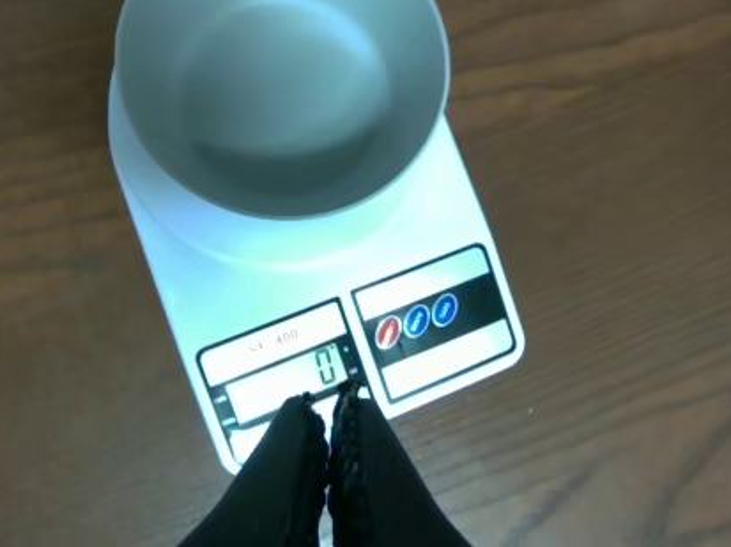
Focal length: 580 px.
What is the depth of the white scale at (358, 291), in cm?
26.3
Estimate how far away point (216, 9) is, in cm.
23.9
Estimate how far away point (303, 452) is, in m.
0.077
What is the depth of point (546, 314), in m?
0.294
